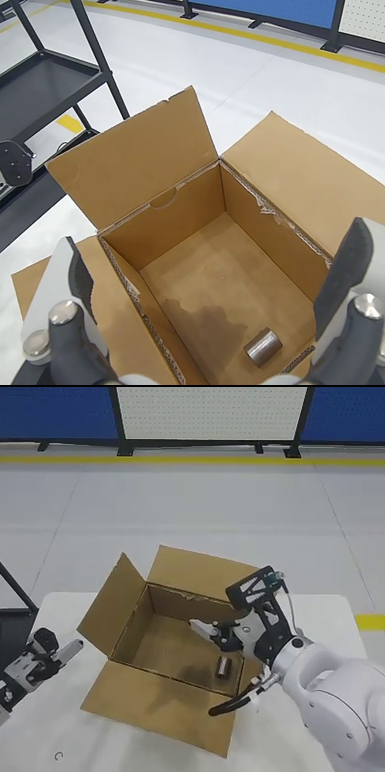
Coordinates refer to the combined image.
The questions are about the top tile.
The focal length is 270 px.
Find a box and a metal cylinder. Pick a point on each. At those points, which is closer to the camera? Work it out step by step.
Box: pixel (163, 226), depth: about 47.2 cm
Metal cylinder: pixel (262, 347), depth: about 39.8 cm
Depths: 39.8 < 47.2
Answer: metal cylinder
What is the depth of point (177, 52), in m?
2.18
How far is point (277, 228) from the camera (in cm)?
41.3
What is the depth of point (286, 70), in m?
1.93
